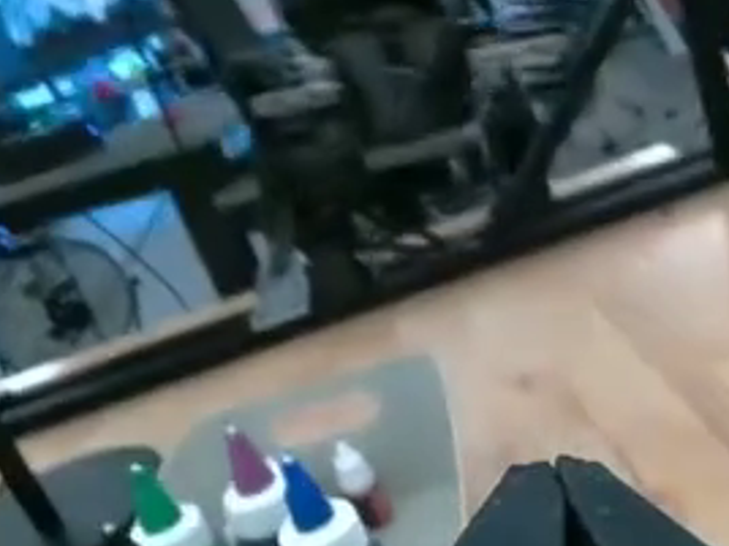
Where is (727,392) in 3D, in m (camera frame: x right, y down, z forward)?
(0.195, 0.064, 0.452)

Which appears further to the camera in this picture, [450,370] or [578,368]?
[450,370]

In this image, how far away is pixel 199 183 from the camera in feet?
3.86

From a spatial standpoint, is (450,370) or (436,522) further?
(450,370)

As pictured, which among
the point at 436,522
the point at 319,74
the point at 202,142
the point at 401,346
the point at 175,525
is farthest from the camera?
the point at 202,142

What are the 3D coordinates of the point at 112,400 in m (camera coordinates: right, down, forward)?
(-0.212, 0.110, 0.773)

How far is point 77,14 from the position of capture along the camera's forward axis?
143.4cm

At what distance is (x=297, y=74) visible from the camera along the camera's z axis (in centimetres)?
52.6

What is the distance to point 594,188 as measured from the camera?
0.79 m

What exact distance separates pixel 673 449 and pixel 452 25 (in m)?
0.26

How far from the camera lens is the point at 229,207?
1176 mm

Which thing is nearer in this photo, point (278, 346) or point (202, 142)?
point (278, 346)

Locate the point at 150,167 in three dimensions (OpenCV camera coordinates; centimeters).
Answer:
(-27.2, -13.5, 118.8)

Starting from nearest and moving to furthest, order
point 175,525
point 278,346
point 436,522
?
point 175,525
point 436,522
point 278,346

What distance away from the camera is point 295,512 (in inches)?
11.65

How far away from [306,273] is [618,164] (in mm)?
325

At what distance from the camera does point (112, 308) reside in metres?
3.61

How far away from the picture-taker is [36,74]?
52.54 inches

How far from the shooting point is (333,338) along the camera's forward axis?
2.425ft

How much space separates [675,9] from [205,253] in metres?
0.70

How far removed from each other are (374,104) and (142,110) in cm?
102.0

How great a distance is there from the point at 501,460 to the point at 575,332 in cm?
14.5

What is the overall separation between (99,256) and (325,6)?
10.478ft
